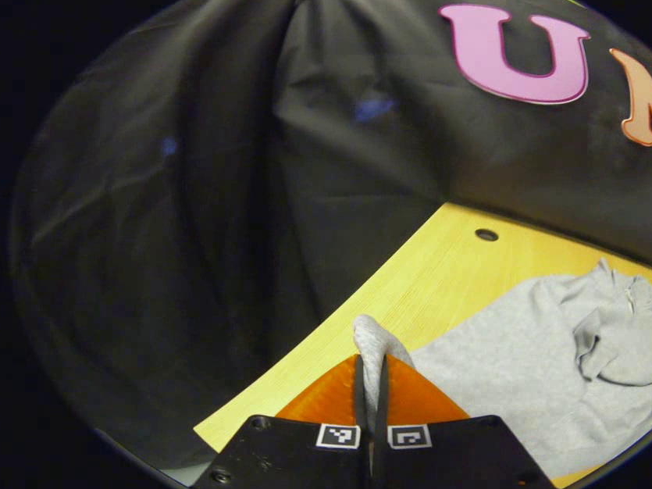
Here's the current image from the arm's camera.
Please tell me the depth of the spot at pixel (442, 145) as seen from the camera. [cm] Maybe 47.4 cm.
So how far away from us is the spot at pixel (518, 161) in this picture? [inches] The spot at pixel (518, 161) sits about 15.2 in away.
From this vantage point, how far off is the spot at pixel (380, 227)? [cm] Close to 65.1 cm.
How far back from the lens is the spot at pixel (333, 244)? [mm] Roughly 701 mm from the viewpoint.
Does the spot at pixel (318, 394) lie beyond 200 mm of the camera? no
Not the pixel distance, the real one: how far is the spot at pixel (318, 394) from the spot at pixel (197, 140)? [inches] It's about 17.1 in.
